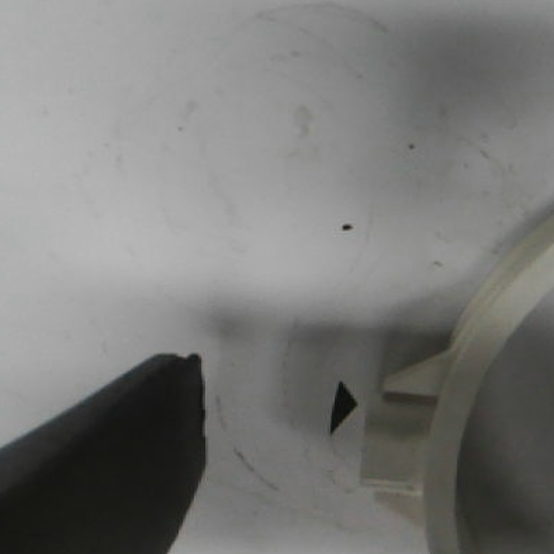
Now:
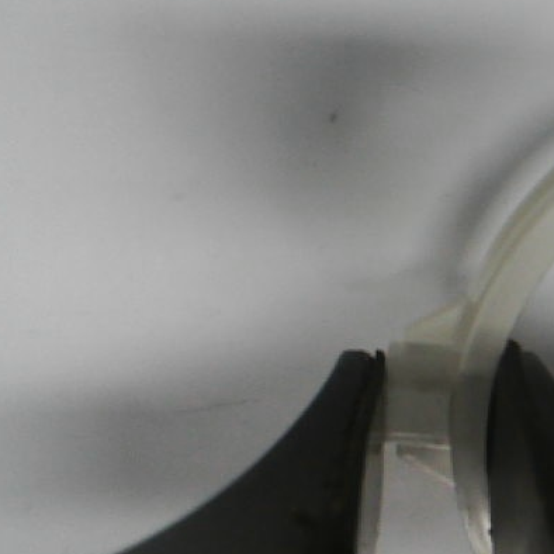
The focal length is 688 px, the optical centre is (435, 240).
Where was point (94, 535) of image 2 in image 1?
out of view
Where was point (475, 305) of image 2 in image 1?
moved
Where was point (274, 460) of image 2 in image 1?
on the gripper
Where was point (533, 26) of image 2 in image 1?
out of view
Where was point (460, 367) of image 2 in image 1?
moved
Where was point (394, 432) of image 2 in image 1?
moved
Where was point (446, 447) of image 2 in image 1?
moved
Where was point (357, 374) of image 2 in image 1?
on the gripper
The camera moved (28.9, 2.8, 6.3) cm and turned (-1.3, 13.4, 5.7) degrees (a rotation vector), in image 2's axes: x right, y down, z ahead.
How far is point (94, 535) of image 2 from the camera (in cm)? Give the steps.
In image 1: out of view, so can't triangulate
Depth ~ 14.4 cm
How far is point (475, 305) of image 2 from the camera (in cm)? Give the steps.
In image 1: it moved, so can't triangulate
Depth ~ 12.0 cm
